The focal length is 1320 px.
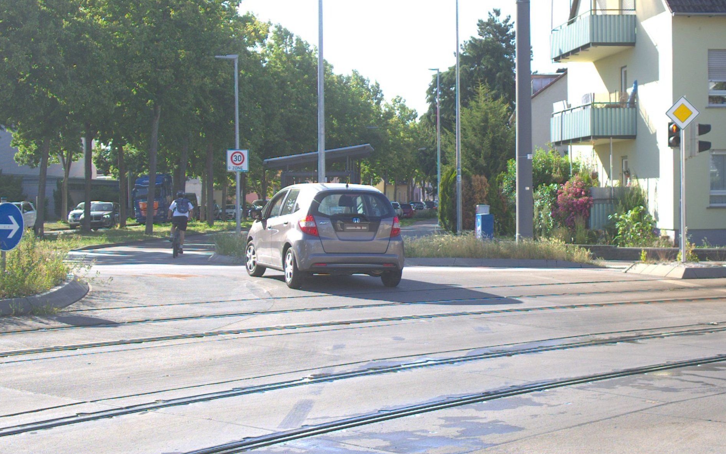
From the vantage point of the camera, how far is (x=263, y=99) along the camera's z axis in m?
66.3

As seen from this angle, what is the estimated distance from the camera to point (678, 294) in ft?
60.9

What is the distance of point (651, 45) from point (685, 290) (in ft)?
69.1

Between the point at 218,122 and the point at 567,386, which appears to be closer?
the point at 567,386

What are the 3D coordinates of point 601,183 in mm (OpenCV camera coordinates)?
(7909, -1436, 43992)

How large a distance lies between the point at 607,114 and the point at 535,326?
25.6m

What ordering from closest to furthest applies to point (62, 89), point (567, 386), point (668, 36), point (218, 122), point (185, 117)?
point (567, 386), point (668, 36), point (62, 89), point (185, 117), point (218, 122)

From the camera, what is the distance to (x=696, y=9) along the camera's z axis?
3567 centimetres

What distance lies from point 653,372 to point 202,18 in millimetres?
42132

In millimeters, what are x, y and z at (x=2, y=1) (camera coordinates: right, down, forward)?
(-11792, -7337, 43330)

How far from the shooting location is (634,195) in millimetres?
39285

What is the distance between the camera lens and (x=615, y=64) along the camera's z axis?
42772 millimetres

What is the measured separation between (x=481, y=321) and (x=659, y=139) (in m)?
24.6

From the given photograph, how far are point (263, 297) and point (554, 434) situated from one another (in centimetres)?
982

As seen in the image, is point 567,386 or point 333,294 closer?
point 567,386

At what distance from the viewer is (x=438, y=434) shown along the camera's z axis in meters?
8.35

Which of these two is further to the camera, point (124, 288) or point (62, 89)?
point (62, 89)

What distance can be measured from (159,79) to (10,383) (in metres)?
44.0

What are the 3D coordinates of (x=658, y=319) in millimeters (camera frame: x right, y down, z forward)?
(3403, 1060, 15291)

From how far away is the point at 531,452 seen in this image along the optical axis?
783 centimetres

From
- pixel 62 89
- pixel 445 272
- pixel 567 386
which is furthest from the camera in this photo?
pixel 62 89

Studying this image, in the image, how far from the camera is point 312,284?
735 inches

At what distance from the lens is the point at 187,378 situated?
10616mm
